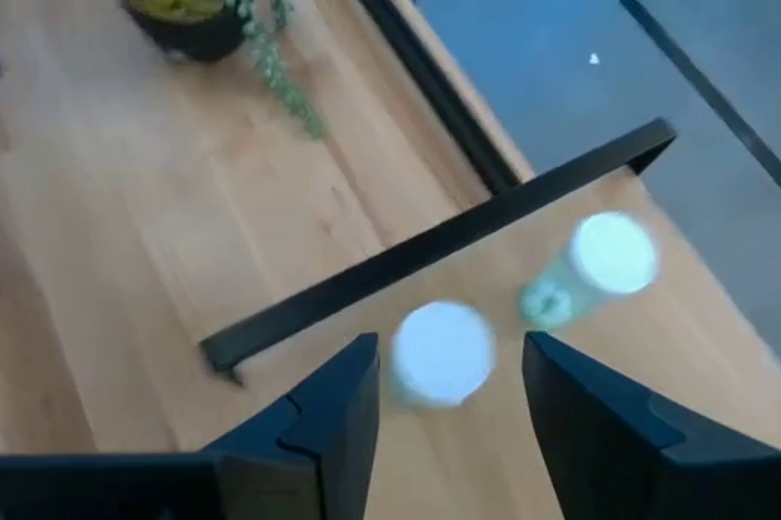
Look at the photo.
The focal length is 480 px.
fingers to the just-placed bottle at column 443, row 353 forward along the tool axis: 17 mm
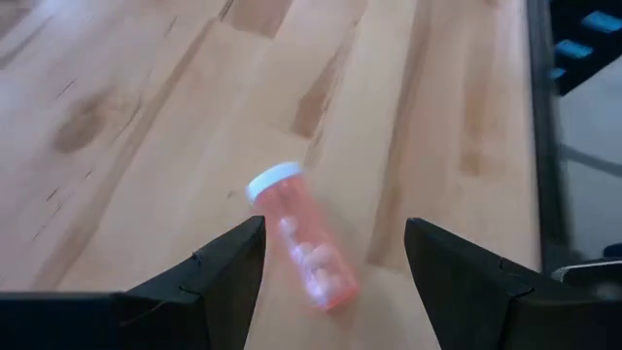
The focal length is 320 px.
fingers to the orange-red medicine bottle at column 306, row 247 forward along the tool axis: 31 mm
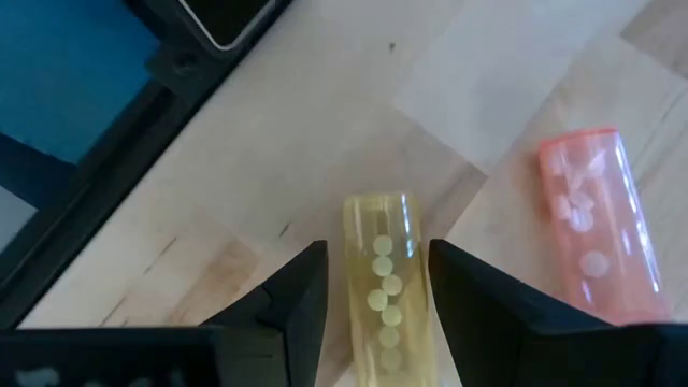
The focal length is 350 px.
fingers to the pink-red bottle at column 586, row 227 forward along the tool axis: 7 mm
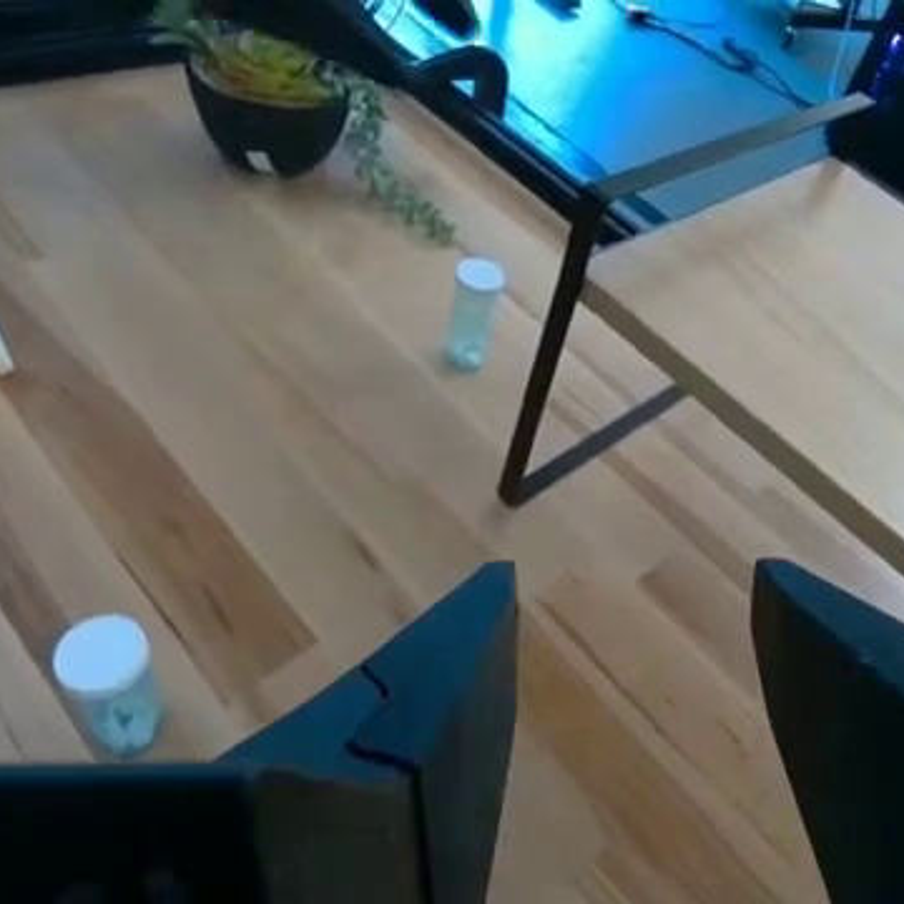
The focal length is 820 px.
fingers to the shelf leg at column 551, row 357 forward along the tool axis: 233 mm
